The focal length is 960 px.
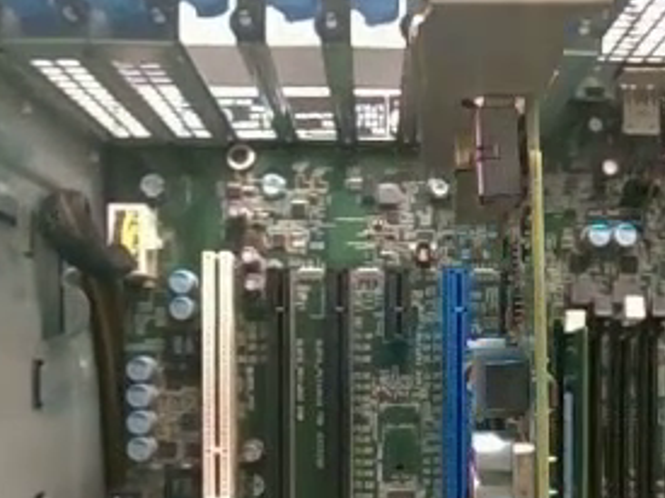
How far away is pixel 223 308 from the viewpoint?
0.329 metres

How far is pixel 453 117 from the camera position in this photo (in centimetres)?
14.8

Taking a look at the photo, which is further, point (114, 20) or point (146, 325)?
point (146, 325)

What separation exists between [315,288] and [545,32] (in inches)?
8.47

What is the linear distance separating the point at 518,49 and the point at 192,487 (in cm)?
23.5

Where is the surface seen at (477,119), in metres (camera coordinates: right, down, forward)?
(0.022, -0.019, 0.143)

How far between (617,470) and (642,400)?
2.7 centimetres

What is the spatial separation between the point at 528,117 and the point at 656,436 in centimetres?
22.0

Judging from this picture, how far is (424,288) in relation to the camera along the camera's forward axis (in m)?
0.338

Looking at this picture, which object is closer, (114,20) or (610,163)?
(114,20)

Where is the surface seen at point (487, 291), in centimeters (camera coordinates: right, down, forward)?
(5.5, 1.5, 33.6)

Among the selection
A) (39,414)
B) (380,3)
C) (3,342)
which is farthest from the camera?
(39,414)

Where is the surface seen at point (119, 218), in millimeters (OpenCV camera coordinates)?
(-67, -9, 320)

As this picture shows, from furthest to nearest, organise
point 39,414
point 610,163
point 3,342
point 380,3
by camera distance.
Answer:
point 610,163 > point 39,414 > point 3,342 > point 380,3

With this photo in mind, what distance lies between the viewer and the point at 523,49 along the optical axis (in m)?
0.135

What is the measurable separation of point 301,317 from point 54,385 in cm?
8.6

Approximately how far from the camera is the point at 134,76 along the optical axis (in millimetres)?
268

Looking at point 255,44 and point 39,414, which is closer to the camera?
point 255,44

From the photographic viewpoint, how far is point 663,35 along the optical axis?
11.03 inches

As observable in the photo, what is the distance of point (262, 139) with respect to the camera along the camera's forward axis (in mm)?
346

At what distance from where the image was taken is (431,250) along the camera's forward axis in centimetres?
33.9

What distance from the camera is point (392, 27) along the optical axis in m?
0.241

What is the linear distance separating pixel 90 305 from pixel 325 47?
133 mm
